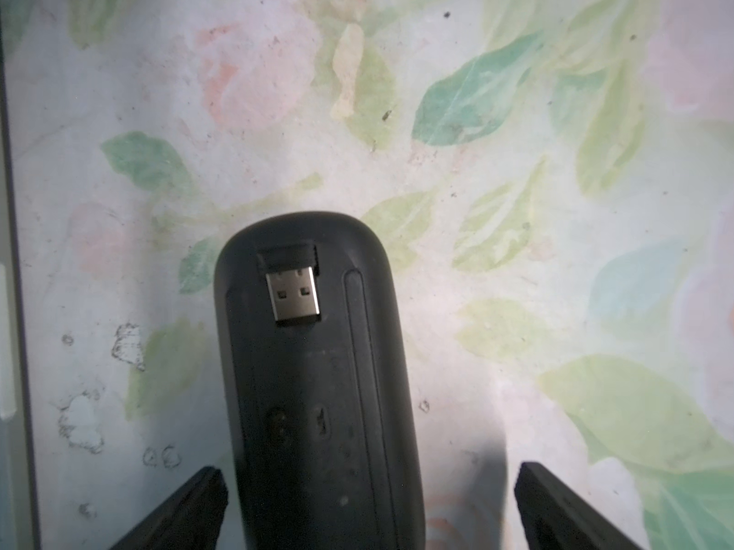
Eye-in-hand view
distance camera the black mouse at [322, 404]
[meters] Format: JSON
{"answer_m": 0.080}
Please give distance of the black mouse at [322, 404] from pixel [664, 59]. [meters] Format: JSON
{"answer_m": 0.144}
Estimate the distance between the camera and the wireless mouse receiver at [294, 295]. [meters] Format: JSON
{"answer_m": 0.081}
Which one is more in the foreground, pixel [255, 324] or pixel [100, 403]? Format: JSON
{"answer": "pixel [255, 324]"}
Tell me if pixel [543, 261] is beyond 0.06 m from the camera. Format: JSON
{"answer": true}
Depth reading at pixel [609, 231], in meters? Format: JSON
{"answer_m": 0.100}
